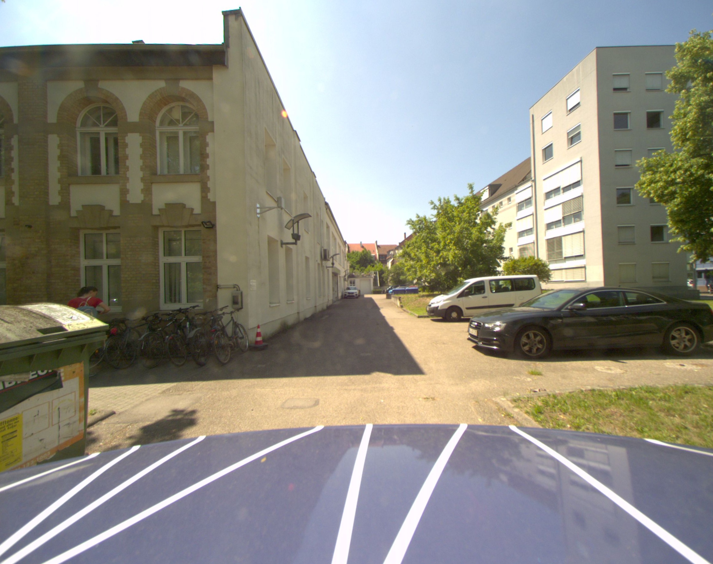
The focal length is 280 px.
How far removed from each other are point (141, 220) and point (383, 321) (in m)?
9.73

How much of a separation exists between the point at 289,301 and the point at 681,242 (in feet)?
51.3

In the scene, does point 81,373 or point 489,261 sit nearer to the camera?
point 81,373

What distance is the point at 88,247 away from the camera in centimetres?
828

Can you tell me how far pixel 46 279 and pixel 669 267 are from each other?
3590cm

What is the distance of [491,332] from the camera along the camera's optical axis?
18.0 ft

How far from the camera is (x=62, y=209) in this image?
7654mm

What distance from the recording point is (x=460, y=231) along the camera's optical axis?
18440 millimetres

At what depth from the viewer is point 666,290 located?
21114 millimetres

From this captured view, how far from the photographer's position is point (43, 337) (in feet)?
7.08

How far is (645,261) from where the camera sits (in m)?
21.2

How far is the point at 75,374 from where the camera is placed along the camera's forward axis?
2.15m

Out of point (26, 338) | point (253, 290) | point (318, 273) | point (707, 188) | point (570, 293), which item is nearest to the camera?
point (26, 338)

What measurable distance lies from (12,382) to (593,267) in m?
30.1

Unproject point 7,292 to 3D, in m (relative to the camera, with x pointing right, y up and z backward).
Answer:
(-8.95, -0.28, -7.64)

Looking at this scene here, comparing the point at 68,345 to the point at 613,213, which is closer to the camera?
the point at 68,345

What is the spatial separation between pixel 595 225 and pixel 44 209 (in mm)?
31396

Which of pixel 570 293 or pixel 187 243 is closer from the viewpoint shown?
pixel 187 243

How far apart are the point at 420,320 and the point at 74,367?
1260 cm

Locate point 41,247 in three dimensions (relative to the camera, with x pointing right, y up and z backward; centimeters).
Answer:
(-802, 88, -756)

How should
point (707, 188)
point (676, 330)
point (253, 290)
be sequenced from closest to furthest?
1. point (676, 330)
2. point (253, 290)
3. point (707, 188)

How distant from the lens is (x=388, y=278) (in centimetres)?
6955

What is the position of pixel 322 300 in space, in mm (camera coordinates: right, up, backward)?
(-2355, -1327, -19918)
